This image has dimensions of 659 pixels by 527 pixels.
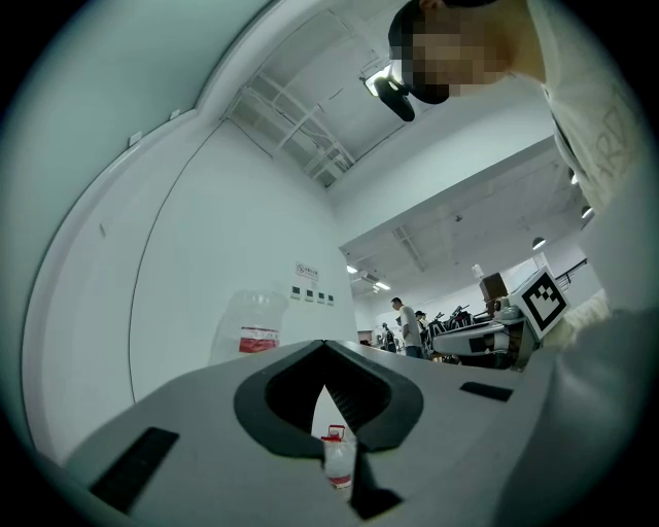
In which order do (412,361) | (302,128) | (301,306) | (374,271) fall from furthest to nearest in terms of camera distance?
(374,271)
(302,128)
(301,306)
(412,361)

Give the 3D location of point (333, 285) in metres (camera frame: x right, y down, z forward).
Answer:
(0.041, 0.233, 1.549)

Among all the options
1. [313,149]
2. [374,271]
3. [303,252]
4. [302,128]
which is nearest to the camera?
[303,252]

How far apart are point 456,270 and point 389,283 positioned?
2.750 meters

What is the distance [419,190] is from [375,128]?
4.623 feet

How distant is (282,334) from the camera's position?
91.9cm

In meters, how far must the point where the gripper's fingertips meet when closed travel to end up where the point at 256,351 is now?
0.589

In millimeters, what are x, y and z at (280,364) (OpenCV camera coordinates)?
(-25, 52, 69)

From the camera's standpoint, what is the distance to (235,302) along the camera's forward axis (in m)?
0.607

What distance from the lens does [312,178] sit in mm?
2182

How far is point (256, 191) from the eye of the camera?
3.923 ft

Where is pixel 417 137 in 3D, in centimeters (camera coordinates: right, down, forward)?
(119.6, -169.6, 158.4)

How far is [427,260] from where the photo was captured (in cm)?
514.1

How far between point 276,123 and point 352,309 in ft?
7.992

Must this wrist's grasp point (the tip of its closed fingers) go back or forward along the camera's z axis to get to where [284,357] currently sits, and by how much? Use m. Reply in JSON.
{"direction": "back", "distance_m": 0.033}

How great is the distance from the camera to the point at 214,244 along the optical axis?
2.547 feet

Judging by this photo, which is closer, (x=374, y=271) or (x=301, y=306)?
(x=301, y=306)

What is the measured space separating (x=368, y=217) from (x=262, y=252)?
1305mm

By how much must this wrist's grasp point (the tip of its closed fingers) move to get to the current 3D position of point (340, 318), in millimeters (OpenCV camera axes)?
(100, 484, 1321)

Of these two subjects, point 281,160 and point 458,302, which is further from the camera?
point 458,302

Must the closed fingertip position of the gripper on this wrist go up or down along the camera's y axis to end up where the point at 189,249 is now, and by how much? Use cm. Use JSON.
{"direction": "up", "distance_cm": 12.2}

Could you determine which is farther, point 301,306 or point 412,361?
point 301,306

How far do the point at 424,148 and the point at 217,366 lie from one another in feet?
7.835

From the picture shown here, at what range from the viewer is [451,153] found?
4.015ft

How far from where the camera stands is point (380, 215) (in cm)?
168.9

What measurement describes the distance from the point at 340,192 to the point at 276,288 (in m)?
1.891

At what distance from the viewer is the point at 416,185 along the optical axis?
146.7 centimetres
